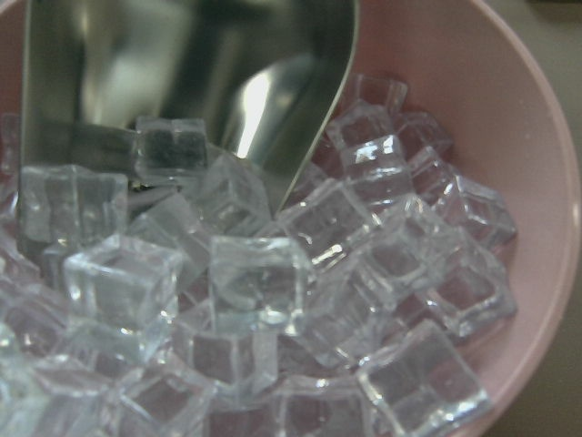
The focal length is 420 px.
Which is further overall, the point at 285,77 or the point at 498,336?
the point at 285,77

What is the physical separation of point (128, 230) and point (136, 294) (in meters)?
0.027

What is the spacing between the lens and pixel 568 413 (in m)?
0.192

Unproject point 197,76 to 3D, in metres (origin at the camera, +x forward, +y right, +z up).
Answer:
(0.149, -0.033, 0.051)

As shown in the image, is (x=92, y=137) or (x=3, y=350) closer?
(x=3, y=350)

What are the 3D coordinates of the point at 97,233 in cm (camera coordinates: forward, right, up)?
(11.5, -5.2, -0.3)

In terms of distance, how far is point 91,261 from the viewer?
0.102 metres

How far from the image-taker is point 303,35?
15.7 cm

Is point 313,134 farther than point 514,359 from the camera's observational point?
Yes

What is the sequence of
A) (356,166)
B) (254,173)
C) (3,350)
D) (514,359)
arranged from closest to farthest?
1. (3,350)
2. (514,359)
3. (254,173)
4. (356,166)

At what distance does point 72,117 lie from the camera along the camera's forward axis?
0.439 feet

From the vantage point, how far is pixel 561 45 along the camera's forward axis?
0.269 metres

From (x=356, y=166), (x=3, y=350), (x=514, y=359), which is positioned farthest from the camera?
(x=356, y=166)

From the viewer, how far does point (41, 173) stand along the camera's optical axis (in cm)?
11.5

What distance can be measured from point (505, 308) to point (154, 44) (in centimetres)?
14.6

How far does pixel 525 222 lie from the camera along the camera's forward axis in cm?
14.3

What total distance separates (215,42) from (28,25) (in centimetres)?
6.1

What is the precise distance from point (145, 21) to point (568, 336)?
0.758 feet

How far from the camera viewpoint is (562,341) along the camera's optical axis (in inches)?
8.03

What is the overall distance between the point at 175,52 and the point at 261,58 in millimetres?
33

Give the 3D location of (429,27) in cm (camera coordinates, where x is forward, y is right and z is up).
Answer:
(17.0, 5.6, 7.8)

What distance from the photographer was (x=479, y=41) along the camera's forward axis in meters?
0.155
